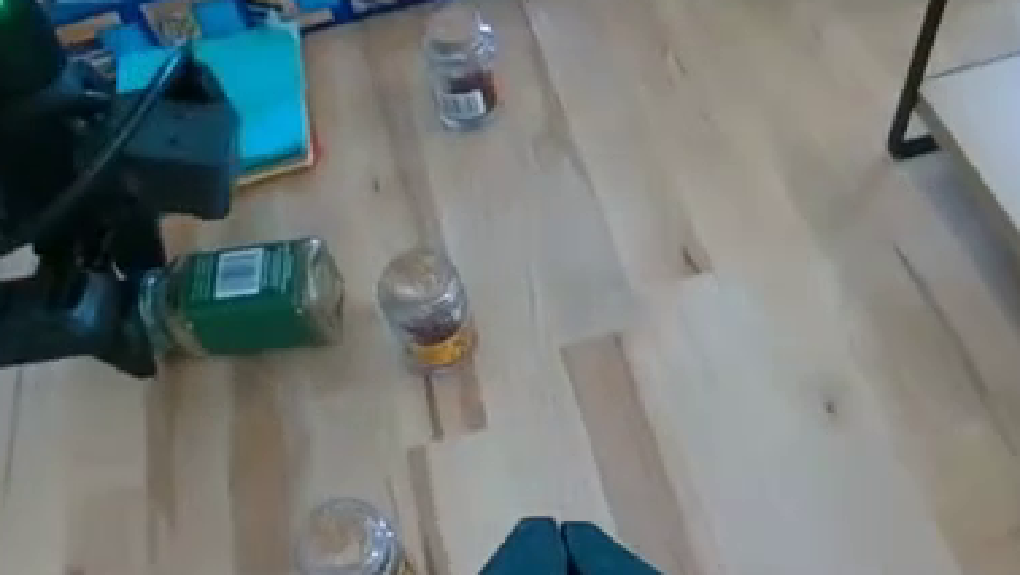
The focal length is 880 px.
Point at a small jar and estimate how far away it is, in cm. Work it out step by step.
Pixel: (457, 33)
Endpoints: (457, 6), (464, 127)
Span in the image = √((464 − 457)² + (127 − 6)²) = 121 px
Physical span ≈ 6.6 cm
Distance from the camera = focal length × physical span / span in the image = 880 × 6.6 / 121 = 48.0 cm
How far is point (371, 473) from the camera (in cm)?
42.7
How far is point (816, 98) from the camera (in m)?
0.495
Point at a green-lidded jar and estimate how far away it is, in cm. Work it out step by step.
Pixel: (241, 298)
Endpoints: (235, 249), (248, 351)
Span in the image = √((248 − 235)² + (351 − 249)²) = 103 px
Physical span ≈ 5.3 cm
Distance from the camera = focal length × physical span / span in the image = 880 × 5.3 / 103 = 45.3 cm
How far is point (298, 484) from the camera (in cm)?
43.1
